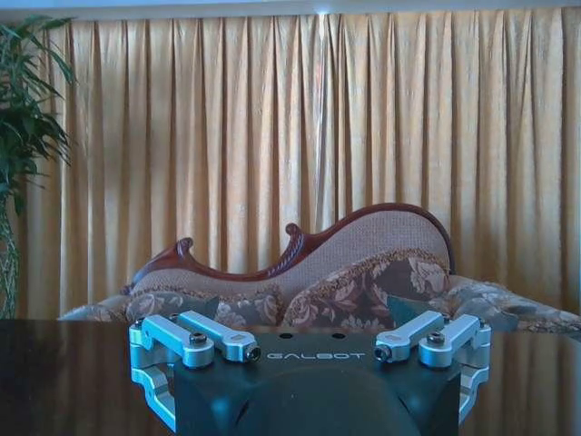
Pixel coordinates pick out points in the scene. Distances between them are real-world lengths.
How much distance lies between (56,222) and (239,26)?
1842 millimetres

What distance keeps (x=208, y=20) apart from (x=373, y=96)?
122.9cm

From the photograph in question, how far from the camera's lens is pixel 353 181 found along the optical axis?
7.785ft

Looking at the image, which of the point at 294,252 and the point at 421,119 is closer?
the point at 294,252

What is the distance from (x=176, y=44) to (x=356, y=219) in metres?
1.727

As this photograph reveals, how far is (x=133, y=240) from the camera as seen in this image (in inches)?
96.28

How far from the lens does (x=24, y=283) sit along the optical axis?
95.63 inches

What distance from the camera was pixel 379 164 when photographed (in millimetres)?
2367

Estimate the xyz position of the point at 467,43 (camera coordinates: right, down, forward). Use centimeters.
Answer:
(119.0, -117.0, 232.6)

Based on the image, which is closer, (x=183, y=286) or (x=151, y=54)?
(x=183, y=286)

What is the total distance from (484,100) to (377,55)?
767 mm

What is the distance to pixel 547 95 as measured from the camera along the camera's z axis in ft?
7.518

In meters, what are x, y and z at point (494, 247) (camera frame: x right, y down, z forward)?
(1.349, 0.178, 2.294)

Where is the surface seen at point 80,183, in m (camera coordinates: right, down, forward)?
(-1.431, -0.251, 2.442)

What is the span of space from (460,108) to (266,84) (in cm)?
129.2

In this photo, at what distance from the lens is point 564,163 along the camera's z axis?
224.8 cm

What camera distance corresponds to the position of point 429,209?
2.333 m

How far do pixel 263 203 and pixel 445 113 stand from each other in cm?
133.9

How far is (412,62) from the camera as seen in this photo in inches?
92.44

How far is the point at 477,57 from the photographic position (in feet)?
7.616
